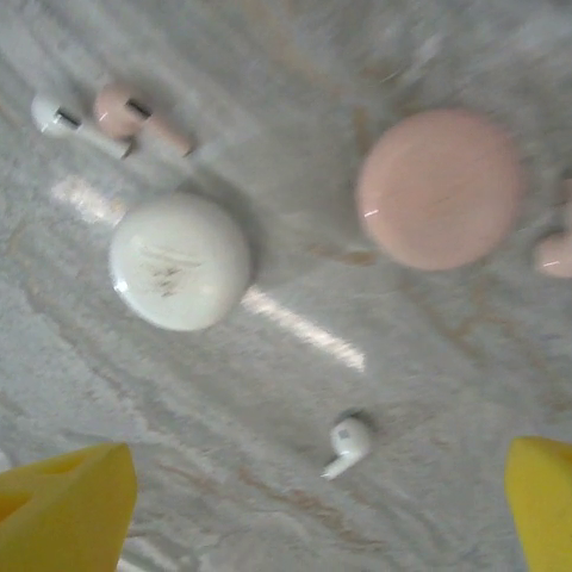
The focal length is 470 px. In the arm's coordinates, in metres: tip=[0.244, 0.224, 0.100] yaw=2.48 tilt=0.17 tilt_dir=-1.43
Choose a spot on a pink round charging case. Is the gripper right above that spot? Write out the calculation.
Pink round charging case: at (441, 188)
Spot straight below the gripper: (346, 307)
Gap right in the picture ≈ 0.029 m
Gap up in the picture ≈ 0.047 m
Picture right, in the arm's axes = (cos(yaw), sin(yaw)) = (cos(2.48), sin(2.48)) = (-0.789, 0.614)
Picture up, in the arm's axes = (-sin(yaw), cos(yaw)) = (-0.614, -0.789)
Move = gap right × picture right + gap up × picture up = 0.029 × (-0.789, 0.614) + 0.047 × (-0.614, -0.789) = (-0.052, -0.019) m
New position = tip + move = (0.244, 0.224) + (-0.052, -0.019) = (0.192, 0.205) m
Distance to move = √((-0.052)² + (-0.019)²) = 0.055 m
Lined up (within 0.02 m)? 0.055 ≥ 0.02, so no
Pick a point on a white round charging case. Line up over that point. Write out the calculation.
White round charging case: at (180, 261)
Spot straight below the gripper: (346, 307)
Gap right in the picture ≈ -0.056 m
Gap up in the picture ≈ 0.023 m
Picture right, in the arm's axes = (cos(yaw), sin(yaw)) = (cos(2.48), sin(2.48)) = (-0.789, 0.614)
Picture up, in the arm's axes = (-sin(yaw), cos(yaw)) = (-0.614, -0.789)
Move = gap right × picture right + gap up × picture up = -0.056 × (-0.789, 0.614) + 0.023 × (-0.614, -0.789) = (0.030, -0.053) m
New position = tip + move = (0.244, 0.224) + (0.030, -0.053) = (0.274, 0.171) m
Distance to move = √(0.030² + (-0.053)²) = 0.061 m
Lined up before the move (within 0.02 m)? 0.061 ≥ 0.02, so no
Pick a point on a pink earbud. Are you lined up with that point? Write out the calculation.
Pink earbud: at (99, 116)
Spot straight below the gripper: (346, 307)
Gap right in the picture ≈ -0.080 m
Gap up in the picture ≈ 0.070 m
Picture right, in the arm's axes = (cos(yaw), sin(yaw)) = (cos(2.48), sin(2.48)) = (-0.789, 0.614)
Picture up, in the arm's axes = (-sin(yaw), cos(yaw)) = (-0.614, -0.789)
Move = gap right × picture right + gap up × picture up = -0.080 × (-0.789, 0.614) + 0.070 × (-0.614, -0.789) = (0.020, -0.104) m
New position = tip + move = (0.244, 0.224) + (0.020, -0.104) = (0.264, 0.120) m
Distance to move = √(0.020² + (-0.104)²) = 0.106 m
Lined up (within 0.02 m)? 0.106 ≥ 0.02, so no
